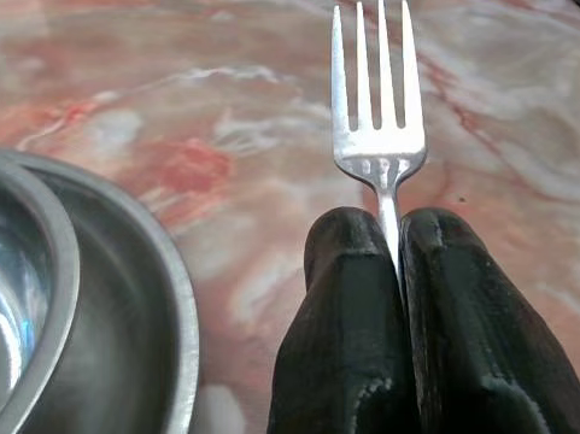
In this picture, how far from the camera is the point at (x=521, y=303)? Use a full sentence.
The distance from the camera to the point at (x=521, y=303) is 66 mm.
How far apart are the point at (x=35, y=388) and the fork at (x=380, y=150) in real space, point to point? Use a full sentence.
A string stretched from the point at (x=35, y=388) to the fork at (x=380, y=150) would measure 93 mm.
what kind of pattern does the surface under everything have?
It has a marbled pattern in reddish-pink and whitish tones.
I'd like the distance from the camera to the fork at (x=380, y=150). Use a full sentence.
The photo places the fork at (x=380, y=150) at a depth of 122 mm.
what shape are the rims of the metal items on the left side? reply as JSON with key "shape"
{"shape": "round"}
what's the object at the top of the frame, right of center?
It's a metal fork.
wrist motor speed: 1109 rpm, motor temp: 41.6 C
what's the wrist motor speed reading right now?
The wrist motor speed is 1109 rpm.
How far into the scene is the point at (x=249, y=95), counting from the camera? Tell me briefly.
The point at (x=249, y=95) is at a depth of 297 mm.
